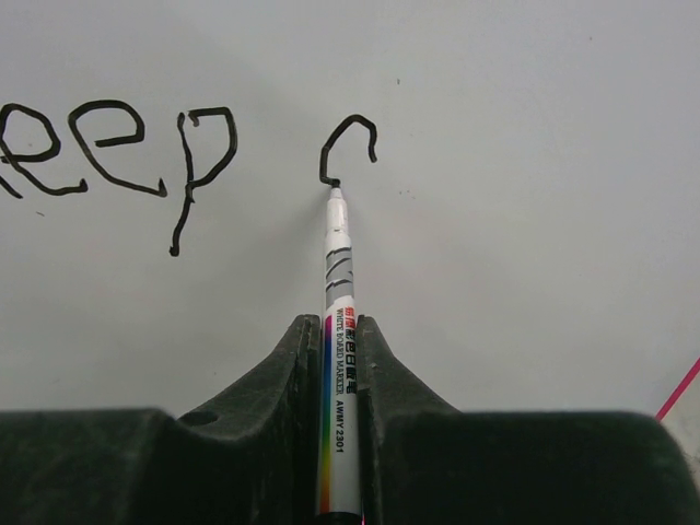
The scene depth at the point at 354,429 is 106 mm.
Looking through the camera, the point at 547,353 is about 260 mm away.
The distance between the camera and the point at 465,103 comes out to 179 mm.
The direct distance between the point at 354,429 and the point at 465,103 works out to 129 mm.
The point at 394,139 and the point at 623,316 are 163 mm apart.
